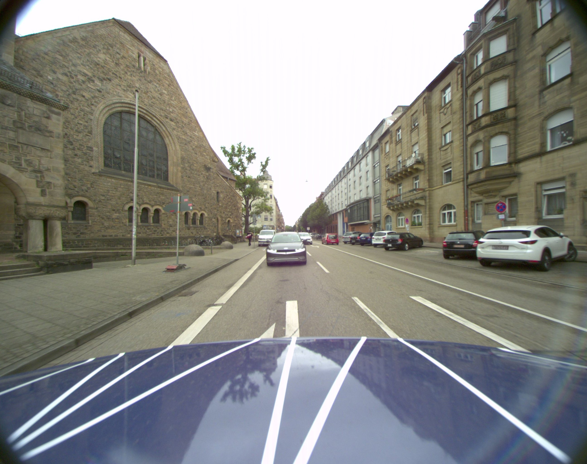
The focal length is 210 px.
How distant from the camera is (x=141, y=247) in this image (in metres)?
17.7

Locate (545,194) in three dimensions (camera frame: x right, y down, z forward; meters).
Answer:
(14.61, -2.33, 12.02)

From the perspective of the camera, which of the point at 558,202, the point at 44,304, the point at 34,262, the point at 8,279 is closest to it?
the point at 44,304

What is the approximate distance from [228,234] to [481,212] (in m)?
27.5

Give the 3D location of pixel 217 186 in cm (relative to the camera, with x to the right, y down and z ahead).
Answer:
(-1031, -635, 2744)

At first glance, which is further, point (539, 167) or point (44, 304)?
point (539, 167)

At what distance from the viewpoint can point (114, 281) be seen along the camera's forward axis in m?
6.75

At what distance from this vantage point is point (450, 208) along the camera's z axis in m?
19.9

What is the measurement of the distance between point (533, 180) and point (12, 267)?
24.6 meters

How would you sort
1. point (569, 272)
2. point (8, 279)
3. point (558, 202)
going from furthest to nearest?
1. point (558, 202)
2. point (569, 272)
3. point (8, 279)

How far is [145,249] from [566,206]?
26.1 metres

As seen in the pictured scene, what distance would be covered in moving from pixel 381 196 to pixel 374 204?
12.0ft

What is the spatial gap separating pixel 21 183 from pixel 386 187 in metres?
33.2

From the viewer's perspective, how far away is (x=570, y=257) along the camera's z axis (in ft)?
28.3

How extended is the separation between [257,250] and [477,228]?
18.2m

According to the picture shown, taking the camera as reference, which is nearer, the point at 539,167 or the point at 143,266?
the point at 143,266

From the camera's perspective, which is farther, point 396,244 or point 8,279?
point 396,244

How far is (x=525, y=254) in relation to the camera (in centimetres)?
731

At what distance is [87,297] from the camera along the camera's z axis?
519cm

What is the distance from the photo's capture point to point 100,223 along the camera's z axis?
15.3 m

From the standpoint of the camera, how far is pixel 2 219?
10.3 metres

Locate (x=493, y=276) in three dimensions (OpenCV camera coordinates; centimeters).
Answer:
(767, 163, 795)

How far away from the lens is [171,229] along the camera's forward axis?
2047 centimetres
